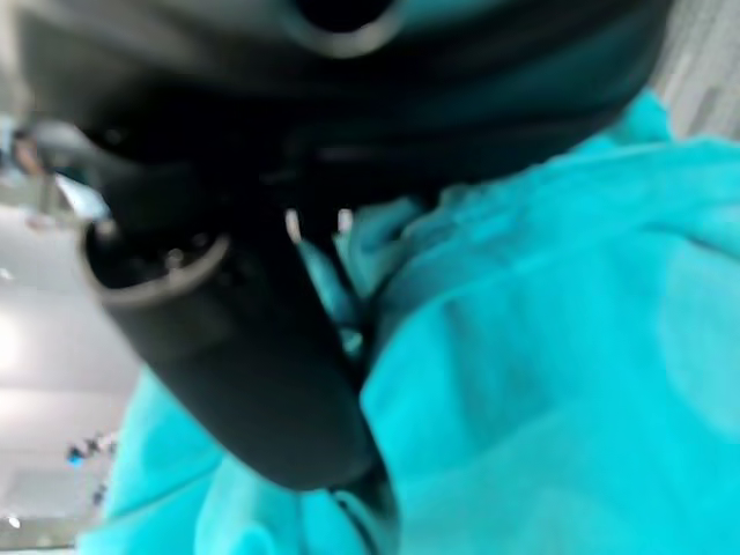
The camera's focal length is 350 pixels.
- Of the spot at 486,489 and the spot at 215,246, which is a longer way from the camera?
- The spot at 486,489 lies farther out.
- What's the depth of the spot at 411,409 in this frame?
- Its depth is about 0.083 m.
- Depth comparison between the spot at 611,221 and the spot at 398,98: which is farther?
- the spot at 611,221
- depth from camera for the spot at 724,387
- Around 0.072 m.
- For this image, determine the depth of the spot at 701,162.
- Around 0.087 m.
